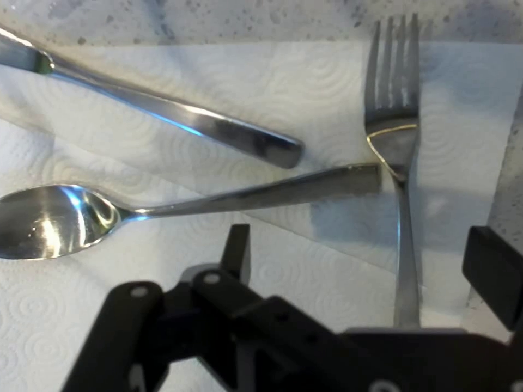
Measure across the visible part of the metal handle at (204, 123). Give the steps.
Actual span ≈ 12.1 cm
Endpoints: (52, 71), (300, 157)
Apparent span = sqrt((300 - 52)^2 + (157 - 71)^2) = 262 px
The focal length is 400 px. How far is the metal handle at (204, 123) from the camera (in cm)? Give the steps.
Depth = focal length * actual span / apparent span = 400 * 12.1 / 262 = 18.5 cm
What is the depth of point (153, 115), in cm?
19.2
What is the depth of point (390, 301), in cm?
23.8
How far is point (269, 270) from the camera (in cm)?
22.6
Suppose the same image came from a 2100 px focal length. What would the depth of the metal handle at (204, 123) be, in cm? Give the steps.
Depth = focal length * actual span / apparent span = 2100 * 12.1 / 262 = 97.0 cm
